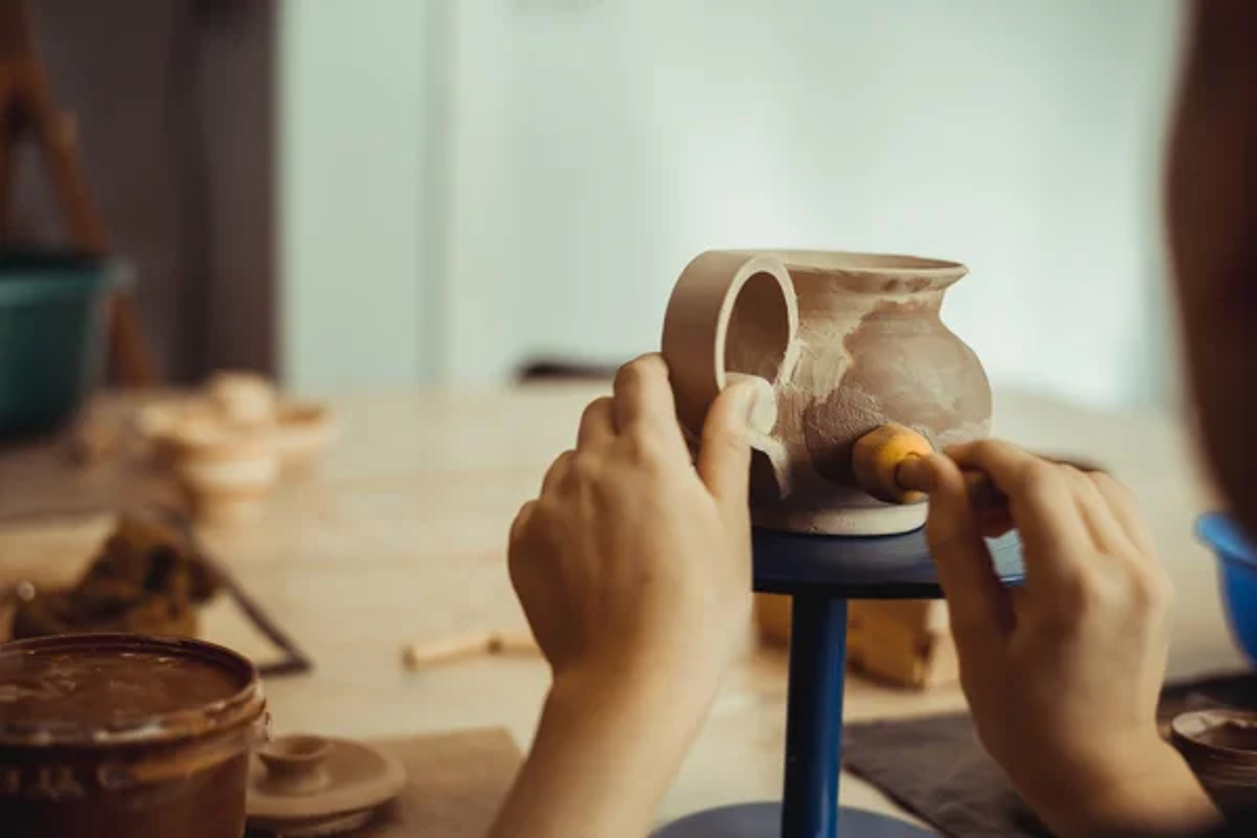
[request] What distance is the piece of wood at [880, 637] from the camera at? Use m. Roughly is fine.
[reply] That's 1.14 m.
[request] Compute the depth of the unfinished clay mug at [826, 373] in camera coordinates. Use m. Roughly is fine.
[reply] Roughly 0.90 m.
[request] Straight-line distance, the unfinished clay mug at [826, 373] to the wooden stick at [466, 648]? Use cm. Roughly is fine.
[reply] I get 34 cm.
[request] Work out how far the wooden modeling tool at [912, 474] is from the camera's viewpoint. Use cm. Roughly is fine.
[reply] Its depth is about 87 cm.
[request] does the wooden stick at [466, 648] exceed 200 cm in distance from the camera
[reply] no
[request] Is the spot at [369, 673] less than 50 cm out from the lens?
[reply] no
